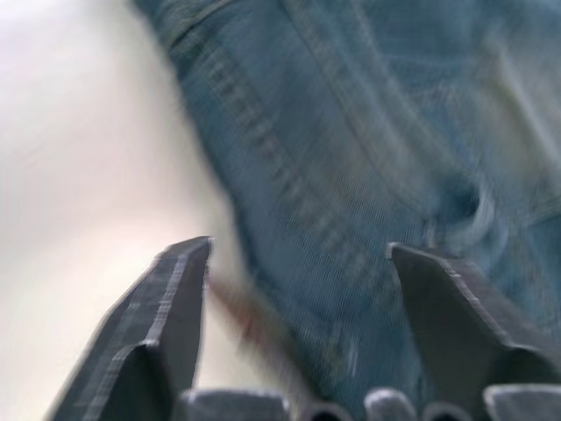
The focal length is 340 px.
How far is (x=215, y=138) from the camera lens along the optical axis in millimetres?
155

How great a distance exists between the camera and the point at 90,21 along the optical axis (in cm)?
17.7

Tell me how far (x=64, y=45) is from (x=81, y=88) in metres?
0.03

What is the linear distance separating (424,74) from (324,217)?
109mm

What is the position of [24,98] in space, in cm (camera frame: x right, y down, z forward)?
(-12.1, -5.2, 16.0)

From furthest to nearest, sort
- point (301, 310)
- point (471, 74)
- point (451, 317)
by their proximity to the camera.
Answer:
point (471, 74), point (301, 310), point (451, 317)

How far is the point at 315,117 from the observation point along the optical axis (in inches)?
6.35

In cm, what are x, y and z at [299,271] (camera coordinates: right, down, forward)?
(0.8, 2.7, 14.7)

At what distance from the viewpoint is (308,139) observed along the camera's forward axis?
0.520ft

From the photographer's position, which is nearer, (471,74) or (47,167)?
(47,167)

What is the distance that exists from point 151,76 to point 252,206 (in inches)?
3.52

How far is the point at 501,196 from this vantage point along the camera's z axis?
186 mm

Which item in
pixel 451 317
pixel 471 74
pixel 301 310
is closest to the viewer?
pixel 451 317

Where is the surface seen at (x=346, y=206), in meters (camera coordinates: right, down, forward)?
(0.031, -0.001, 0.159)

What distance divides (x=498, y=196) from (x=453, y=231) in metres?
0.04

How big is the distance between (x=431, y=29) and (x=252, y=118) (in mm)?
131

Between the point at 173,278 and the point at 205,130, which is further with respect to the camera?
the point at 205,130

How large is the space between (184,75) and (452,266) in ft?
0.46

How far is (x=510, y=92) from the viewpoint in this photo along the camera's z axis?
20.7 cm

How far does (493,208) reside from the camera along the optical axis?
0.18 meters

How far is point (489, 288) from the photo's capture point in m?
0.07

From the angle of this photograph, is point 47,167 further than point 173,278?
Yes

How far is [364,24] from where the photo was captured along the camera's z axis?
0.18 metres
